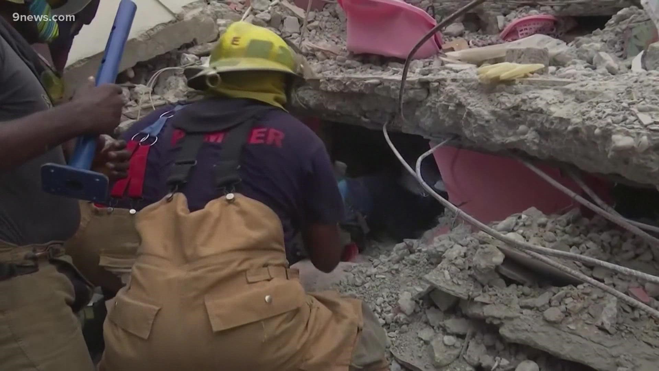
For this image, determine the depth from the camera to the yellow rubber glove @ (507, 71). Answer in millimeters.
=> 2686 mm
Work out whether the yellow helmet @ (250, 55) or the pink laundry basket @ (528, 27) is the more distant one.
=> the pink laundry basket
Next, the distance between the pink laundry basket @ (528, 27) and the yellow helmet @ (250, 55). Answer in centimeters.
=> 131.0 cm
